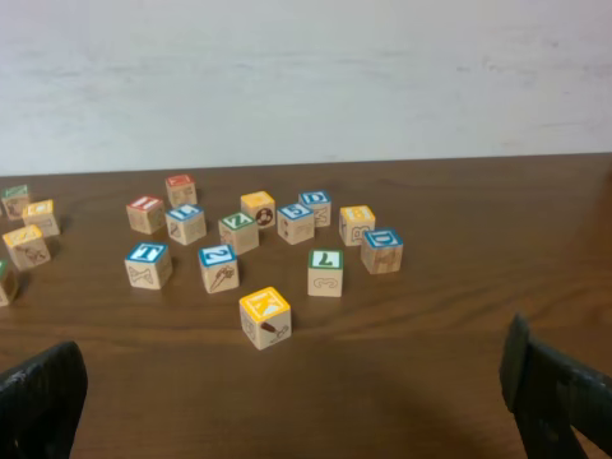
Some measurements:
> Suppose a calibration error shifted a marker from the block at (x=263, y=306) to the umbrella-marked cube at (x=383, y=247). In which direction is the shift, right or left?
(A) right
(B) left
(A)
> Going to the block at (x=263, y=306) after the umbrella-marked cube at (x=383, y=247), would the gripper head left or right?
(A) right
(B) left
(B)
